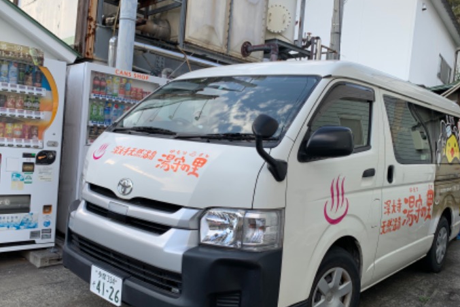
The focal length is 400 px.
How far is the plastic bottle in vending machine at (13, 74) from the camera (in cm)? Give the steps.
Edges: (14, 62), (12, 83)
True size: about 22.6 cm
Size in the image = sqrt((14 - 12)^2 + (83 - 62)^2) = 21 px
Distance = focal length * true size / size in the image = 400 * 22.6 / 21 = 430.5 cm
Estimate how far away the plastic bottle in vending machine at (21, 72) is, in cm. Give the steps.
Edges: (22, 63), (21, 84)
True size: about 21.8 cm
Size in the image = sqrt((22 - 21)^2 + (84 - 63)^2) = 21 px
Distance = focal length * true size / size in the image = 400 * 21.8 / 21 = 415.2 cm
